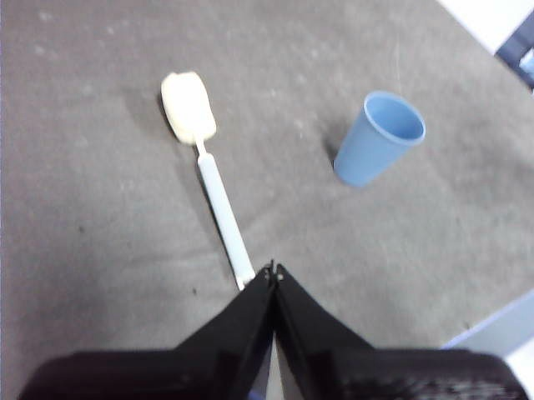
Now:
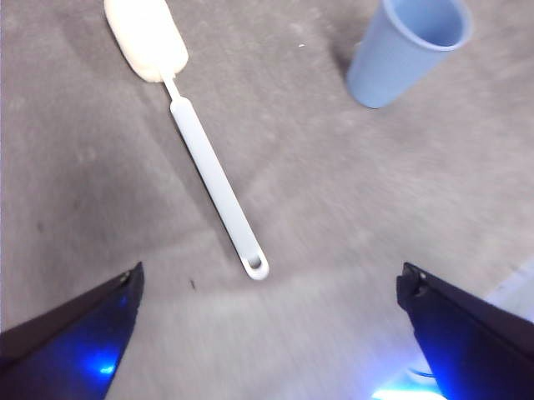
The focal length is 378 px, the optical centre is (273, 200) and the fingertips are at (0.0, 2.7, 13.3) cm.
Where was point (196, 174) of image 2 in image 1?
[209, 211]
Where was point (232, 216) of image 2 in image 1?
[234, 245]
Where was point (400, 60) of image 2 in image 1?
[374, 148]
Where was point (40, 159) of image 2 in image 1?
[91, 182]
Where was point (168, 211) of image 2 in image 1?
[183, 234]
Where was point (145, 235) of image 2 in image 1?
[162, 249]
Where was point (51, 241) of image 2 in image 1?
[88, 241]
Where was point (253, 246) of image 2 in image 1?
[248, 269]
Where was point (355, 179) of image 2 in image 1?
[334, 235]
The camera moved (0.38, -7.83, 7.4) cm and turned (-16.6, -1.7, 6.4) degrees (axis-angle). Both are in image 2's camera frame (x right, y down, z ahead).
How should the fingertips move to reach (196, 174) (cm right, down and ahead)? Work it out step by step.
In image 1: (209, 211)
Lens distortion: small
Without the rotation = (209, 211) rotated by (16.6, 1.7, -6.4) degrees = (214, 106)
Shift in y = 106 - 174 = -68 px
Pixels from centre = 106 - 200 = -94 px
Depth = (focal length × move down - pixels from centre × move ahead) / shift = (378 × (-7.83) - (-94) × 7.4) / (-68) = (-2959.74 - (-695.6)) / (-68) = -2264.14 / (-68) = 33.3 cm
Right of the camera = (x - centre x) × depth / focal length = (196 - 273) × 33.3 / 378 = -6.8 cm
Down from the camera = (y - centre y) × depth / focal length = (174 - 200) × 33.3 / 378 = -2.3 cm
Offset = (right, down, depth) - fingertips = (-6.8, -2.3, 33.3) - (0.0, 2.7, 13.3) = (-6.8, -5.0, 20.0) cm
Between the fingers? no
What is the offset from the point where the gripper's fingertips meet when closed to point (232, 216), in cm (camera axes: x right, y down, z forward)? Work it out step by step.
In image 1: (234, 245)
Lens distortion: small
Without the rotation = (234, 245) rotated by (16.6, 1.7, -6.4) degrees = (244, 138)
Shift in y = 138 - 216 = -78 px
Pixels from centre = 138 - 200 = -62 px
Depth = (focal length × move down - pixels from centre × move ahead) / shift = (378 × (-7.83) - (-62) × 7.4) / (-78) = (-2959.74 - (-458.8)) / (-78) = -2500.94 / (-78) = 32.1 cm
Right of the camera = (x - centre x) × depth / focal length = (232 - 273) × 32.1 / 378 = -3.5 cm
Down from the camera = (y - centre y) × depth / focal length = (216 - 200) × 32.1 / 378 = 1.4 cm
Offset = (right, down, depth) - fingertips = (-3.5, 1.4, 32.1) - (0.0, 2.7, 13.3) = (-3.5, -1.3, 18.8) cm
Between the fingers? no
